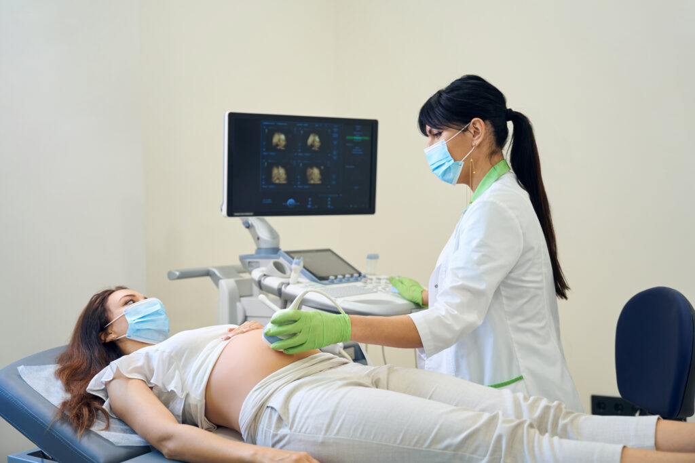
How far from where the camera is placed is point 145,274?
229cm

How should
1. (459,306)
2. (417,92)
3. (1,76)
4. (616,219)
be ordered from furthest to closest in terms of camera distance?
(417,92) → (616,219) → (1,76) → (459,306)

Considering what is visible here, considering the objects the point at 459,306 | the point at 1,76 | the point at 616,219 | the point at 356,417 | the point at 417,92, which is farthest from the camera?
the point at 417,92

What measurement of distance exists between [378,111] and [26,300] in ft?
6.72

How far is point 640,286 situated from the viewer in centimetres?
252

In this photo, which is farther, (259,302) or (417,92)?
(417,92)

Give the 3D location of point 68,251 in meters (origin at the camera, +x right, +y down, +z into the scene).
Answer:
(-0.94, 0.07, 2.01)

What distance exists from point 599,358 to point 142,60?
7.79 feet

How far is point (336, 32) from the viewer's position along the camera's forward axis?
11.4ft

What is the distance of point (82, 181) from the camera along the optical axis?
203 cm

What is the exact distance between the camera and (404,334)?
140 cm

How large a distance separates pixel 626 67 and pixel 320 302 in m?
1.64

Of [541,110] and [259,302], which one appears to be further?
[541,110]

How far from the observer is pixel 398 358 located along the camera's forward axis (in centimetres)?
332

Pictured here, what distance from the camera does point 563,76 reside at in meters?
2.64

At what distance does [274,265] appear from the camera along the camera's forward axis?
88.7 inches

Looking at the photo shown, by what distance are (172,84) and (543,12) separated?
1.69m

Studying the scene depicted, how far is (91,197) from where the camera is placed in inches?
81.0

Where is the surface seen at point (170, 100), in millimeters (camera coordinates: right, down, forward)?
(-784, -581, 2652)

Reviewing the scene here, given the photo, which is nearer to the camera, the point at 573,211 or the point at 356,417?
the point at 356,417

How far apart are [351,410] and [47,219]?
4.31 ft

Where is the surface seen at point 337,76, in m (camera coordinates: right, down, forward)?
(-0.06, -0.90, 3.48)

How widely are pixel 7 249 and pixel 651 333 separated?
6.10 ft
